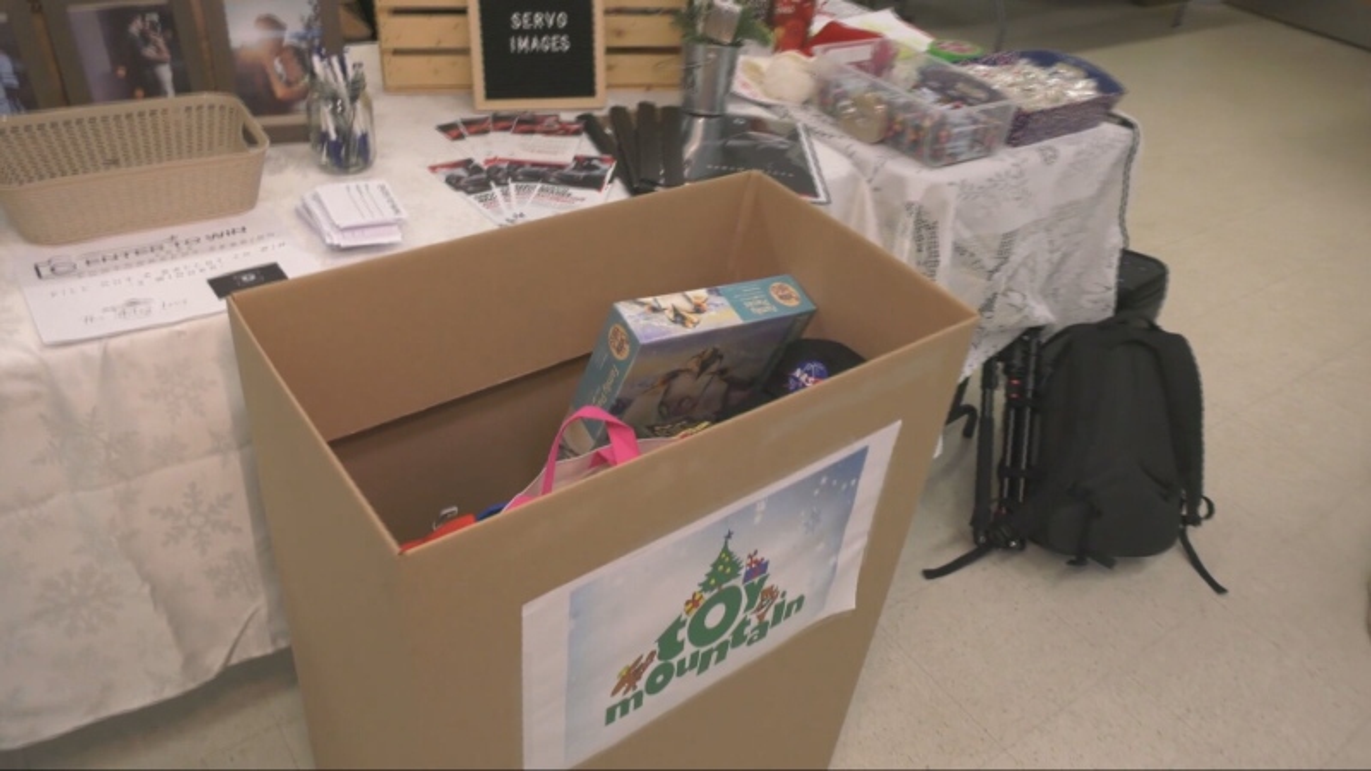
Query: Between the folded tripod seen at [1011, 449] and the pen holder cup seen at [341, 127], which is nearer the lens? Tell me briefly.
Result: Closer: the pen holder cup
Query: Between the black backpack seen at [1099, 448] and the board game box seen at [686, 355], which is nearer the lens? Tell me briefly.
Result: Closer: the board game box
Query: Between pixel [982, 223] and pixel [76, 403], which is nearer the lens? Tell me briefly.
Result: Closer: pixel [76, 403]
